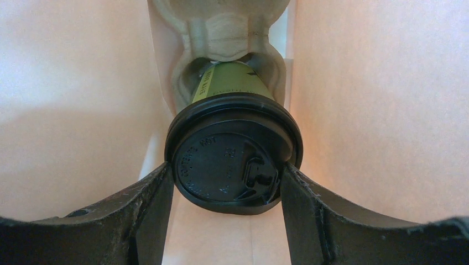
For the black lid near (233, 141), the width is 81 millimeters.
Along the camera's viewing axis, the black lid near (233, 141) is 132 millimeters out.
